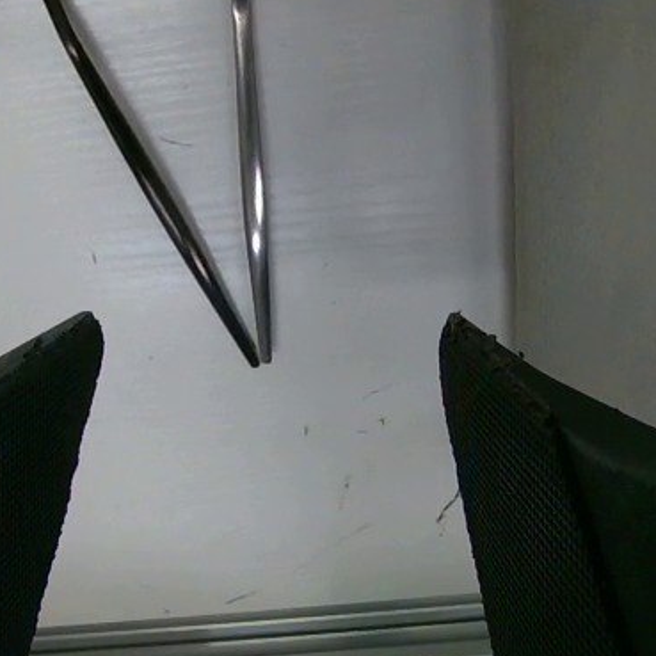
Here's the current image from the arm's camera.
The lateral offset of the knife near (246, 80) from the gripper fingertips is 0.4 inches left.
The horizontal offset in the image from the tool tip to the fork near (75, 47) is 2.5 inches left.
To be level with the fork near (75, 47), the gripper must still advance 4.2 inches.
Along where the gripper points, the separation between its tips and the knife near (246, 80) is 4.1 inches.
